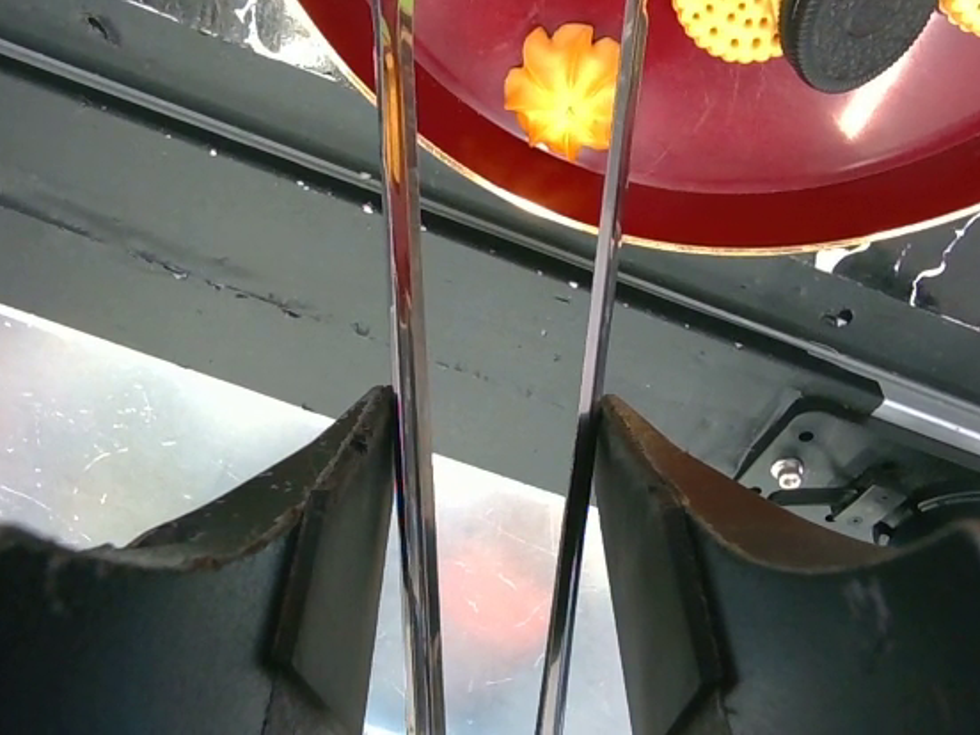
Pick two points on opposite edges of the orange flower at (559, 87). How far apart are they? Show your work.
True size ≈ 4.1 cm
Edges: (552, 153), (567, 23)
Size in the image = √((567 - 552)² + (153 - 23)²) = 131 px
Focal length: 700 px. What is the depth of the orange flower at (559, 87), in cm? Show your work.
Distance from the camera = focal length × true size / size in the image = 700 × 4.1 / 131 = 21.9 cm
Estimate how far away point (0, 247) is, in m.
0.303
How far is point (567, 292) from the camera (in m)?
0.280
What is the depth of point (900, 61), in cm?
20.8
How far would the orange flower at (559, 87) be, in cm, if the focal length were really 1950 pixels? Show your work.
Distance from the camera = focal length × true size / size in the image = 1950 × 4.1 / 131 = 61.0 cm
